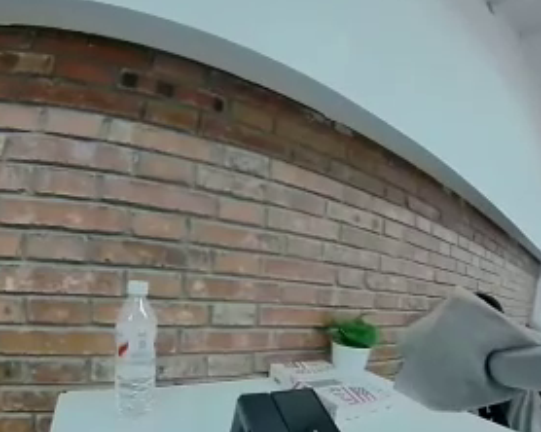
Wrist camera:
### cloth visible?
yes

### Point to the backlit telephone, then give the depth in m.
I don't see the backlit telephone anywhere in the frame.

